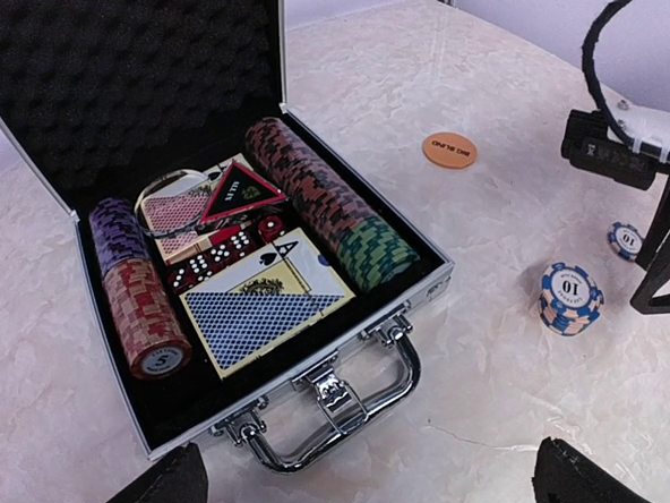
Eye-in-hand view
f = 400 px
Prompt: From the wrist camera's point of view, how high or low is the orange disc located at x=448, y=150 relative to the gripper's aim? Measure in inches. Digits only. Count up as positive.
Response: 1.4

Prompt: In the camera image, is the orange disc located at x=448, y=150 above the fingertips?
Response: yes

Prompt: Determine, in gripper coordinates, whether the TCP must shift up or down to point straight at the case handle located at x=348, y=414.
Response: down

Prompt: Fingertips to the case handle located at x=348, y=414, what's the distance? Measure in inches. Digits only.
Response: 4.4

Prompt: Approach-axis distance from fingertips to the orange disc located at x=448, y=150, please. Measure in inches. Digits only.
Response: 11.4

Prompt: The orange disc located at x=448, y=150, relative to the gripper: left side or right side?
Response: right

